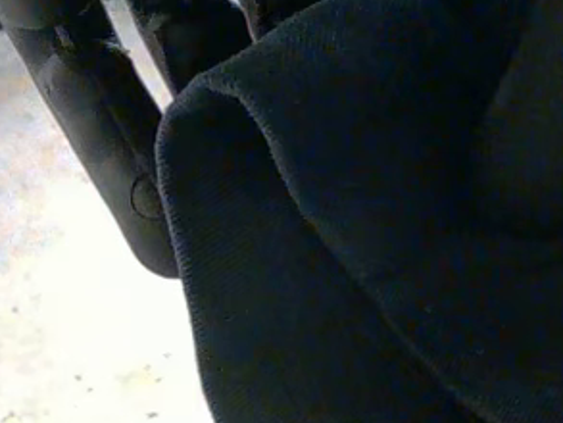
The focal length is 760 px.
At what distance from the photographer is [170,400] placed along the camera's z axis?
31.02 inches

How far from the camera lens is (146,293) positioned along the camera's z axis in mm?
891

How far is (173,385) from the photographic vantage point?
0.801 m

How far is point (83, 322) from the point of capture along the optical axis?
87.1cm

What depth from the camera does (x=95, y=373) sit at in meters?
0.821

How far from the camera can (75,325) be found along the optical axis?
870 millimetres
